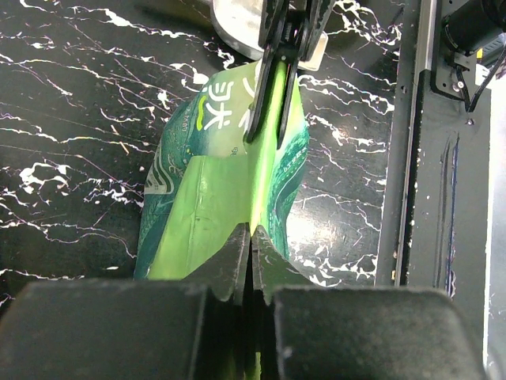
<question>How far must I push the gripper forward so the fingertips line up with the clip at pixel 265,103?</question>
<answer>5.0 centimeters.</answer>
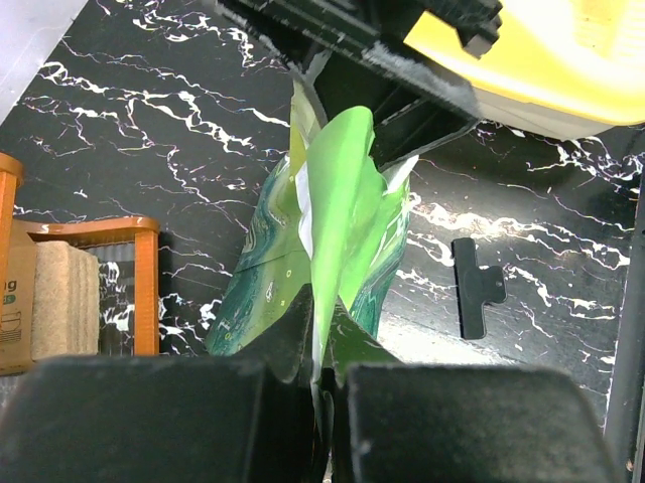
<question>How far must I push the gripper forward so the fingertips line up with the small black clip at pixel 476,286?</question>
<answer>13.8 centimeters.</answer>
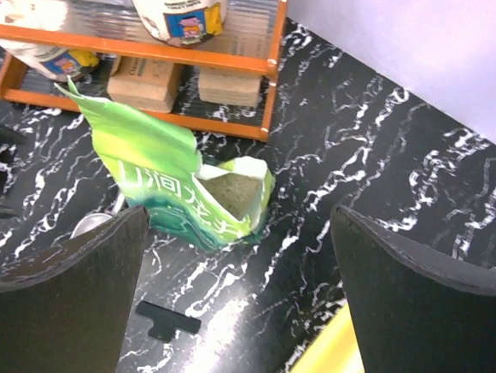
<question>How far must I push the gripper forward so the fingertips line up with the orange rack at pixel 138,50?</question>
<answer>33.6 centimeters.</answer>
